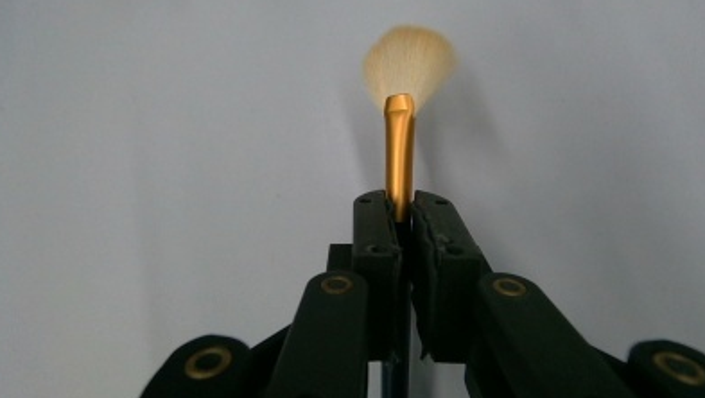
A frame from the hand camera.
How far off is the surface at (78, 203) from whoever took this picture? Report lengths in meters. 0.149
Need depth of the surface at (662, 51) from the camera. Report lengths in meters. 0.128
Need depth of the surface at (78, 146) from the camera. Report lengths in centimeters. 15.6
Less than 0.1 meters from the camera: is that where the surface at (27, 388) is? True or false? false
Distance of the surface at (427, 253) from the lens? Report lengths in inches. 3.0
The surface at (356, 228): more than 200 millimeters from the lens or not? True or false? false
